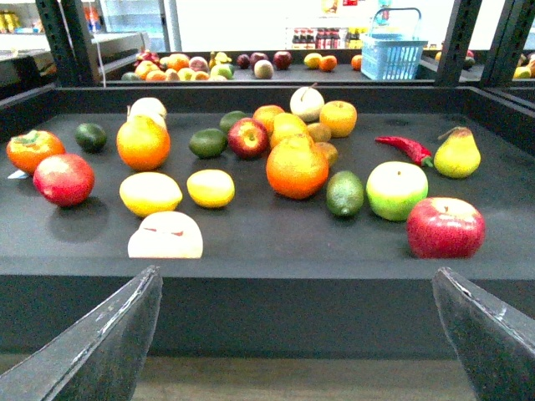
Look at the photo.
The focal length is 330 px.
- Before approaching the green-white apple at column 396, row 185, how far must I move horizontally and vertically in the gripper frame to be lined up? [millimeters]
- Right 177 millimeters, down 148 millimeters
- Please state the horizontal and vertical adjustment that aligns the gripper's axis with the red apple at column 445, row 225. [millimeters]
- Right 192 millimeters, down 139 millimeters
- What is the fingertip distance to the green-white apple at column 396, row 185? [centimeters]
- About 42.4 centimeters
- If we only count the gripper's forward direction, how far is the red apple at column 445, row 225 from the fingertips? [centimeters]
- About 23.8 centimeters
